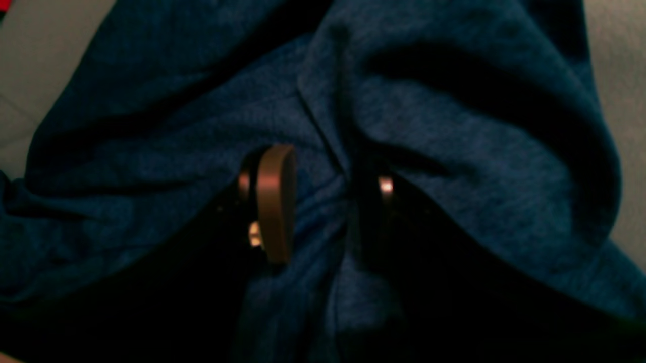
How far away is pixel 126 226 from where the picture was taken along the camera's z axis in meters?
0.126

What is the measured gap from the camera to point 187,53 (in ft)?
0.371

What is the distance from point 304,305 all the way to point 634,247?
0.351 ft

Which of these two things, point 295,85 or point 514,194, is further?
point 295,85

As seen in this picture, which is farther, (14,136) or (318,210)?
(14,136)

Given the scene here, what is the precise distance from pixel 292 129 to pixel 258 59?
0.033 m

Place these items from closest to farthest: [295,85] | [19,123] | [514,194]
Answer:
[514,194] < [295,85] < [19,123]

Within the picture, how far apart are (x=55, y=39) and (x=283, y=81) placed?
17.8 centimetres

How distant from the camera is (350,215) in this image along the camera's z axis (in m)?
0.101

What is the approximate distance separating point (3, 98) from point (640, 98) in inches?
13.82

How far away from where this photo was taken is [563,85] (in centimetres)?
7.9

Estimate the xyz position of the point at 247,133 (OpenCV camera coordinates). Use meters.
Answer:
(-0.030, -0.019, 0.110)

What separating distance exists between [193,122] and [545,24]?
132mm

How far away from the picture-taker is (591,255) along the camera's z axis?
0.269 feet

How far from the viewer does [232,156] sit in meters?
0.112

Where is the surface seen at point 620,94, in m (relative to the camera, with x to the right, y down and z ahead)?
(0.094, -0.028, 0.086)

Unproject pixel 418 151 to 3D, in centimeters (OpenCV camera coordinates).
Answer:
(3.1, -1.0, 9.2)

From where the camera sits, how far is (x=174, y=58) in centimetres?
11.5

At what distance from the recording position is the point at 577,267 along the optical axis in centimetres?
8.3

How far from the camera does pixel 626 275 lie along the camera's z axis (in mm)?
79

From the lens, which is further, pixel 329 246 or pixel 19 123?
pixel 19 123

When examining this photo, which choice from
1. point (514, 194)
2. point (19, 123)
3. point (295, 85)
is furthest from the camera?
point (19, 123)

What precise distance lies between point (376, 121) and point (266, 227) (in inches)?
2.00
